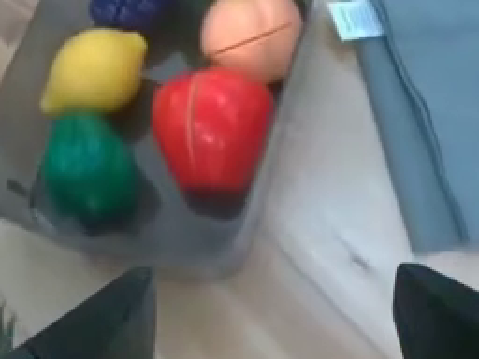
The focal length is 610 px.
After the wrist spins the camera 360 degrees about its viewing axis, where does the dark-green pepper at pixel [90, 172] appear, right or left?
Left

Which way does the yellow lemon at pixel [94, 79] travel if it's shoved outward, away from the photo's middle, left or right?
Left

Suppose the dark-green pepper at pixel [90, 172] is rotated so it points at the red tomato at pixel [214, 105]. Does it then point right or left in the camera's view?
Right

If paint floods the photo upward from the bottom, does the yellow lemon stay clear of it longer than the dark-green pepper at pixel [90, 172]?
Yes

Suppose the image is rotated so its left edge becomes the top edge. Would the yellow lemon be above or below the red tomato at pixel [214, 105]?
Above

